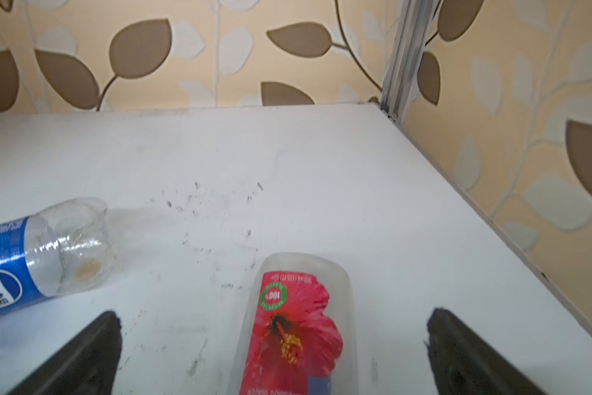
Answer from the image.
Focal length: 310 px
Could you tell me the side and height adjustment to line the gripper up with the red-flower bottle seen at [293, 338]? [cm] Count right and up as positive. +1.0, -5.7
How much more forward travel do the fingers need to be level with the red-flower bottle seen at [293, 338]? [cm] 3.5
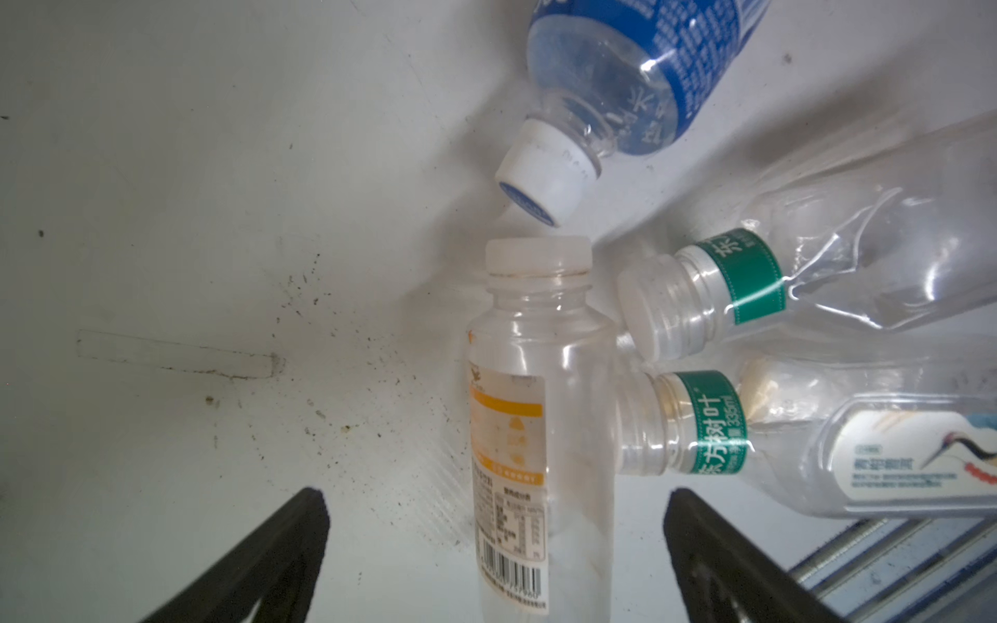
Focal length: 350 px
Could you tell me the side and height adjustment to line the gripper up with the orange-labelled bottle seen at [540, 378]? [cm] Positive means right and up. +1.5, +2.0
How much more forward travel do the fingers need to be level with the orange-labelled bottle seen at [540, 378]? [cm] 2.9
